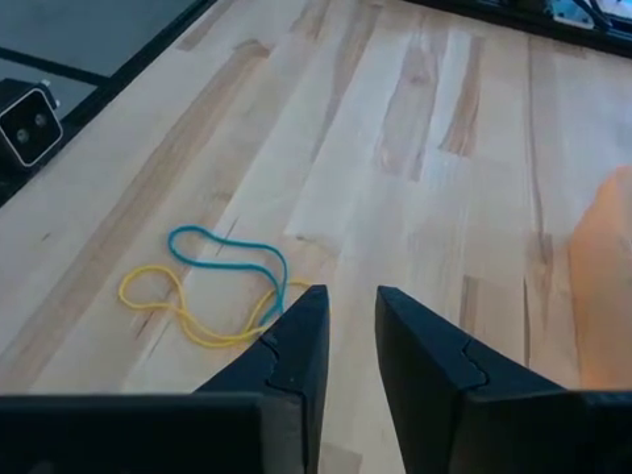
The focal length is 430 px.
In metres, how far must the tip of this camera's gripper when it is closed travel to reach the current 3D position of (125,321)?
0.191

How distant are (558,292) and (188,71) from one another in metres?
0.369

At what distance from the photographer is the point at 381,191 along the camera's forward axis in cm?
34.1

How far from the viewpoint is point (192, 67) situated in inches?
16.25

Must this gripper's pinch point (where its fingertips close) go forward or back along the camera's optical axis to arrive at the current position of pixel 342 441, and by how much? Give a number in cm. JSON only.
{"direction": "forward", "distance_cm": 11.7}

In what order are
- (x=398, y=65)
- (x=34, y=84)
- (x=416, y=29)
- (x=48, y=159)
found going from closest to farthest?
(x=34, y=84)
(x=48, y=159)
(x=398, y=65)
(x=416, y=29)

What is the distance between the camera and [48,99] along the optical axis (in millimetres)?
304

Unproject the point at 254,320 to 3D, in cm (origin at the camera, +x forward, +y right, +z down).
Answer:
(26.2, -3.7, 5.1)

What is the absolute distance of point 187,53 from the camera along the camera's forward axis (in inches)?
16.75

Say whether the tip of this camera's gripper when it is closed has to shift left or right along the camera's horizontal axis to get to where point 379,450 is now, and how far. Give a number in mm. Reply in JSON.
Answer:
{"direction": "right", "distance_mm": 22}

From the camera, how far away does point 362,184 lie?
1.127 feet

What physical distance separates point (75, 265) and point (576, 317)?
33.1 centimetres

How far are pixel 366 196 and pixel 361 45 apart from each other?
22.9cm

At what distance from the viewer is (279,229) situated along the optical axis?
30.7 centimetres

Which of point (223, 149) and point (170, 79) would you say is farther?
point (170, 79)

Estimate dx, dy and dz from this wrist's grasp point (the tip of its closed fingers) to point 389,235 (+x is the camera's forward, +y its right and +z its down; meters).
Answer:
(0.206, 0.042, -0.019)

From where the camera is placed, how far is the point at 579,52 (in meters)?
0.529

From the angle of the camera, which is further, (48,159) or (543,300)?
(48,159)

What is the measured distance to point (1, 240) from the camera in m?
0.275

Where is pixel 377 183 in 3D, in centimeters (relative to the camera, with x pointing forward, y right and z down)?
(34.6, 4.9, -4.3)

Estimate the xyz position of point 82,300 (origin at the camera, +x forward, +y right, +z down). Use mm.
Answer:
(257, -140, 38)

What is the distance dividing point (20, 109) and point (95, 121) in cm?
7.1

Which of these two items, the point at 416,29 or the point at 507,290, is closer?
the point at 507,290

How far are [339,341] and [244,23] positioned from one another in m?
0.382

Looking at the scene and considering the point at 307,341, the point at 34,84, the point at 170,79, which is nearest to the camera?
the point at 307,341

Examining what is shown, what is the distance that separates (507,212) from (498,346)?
0.400 feet

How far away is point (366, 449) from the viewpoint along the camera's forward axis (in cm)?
22.5
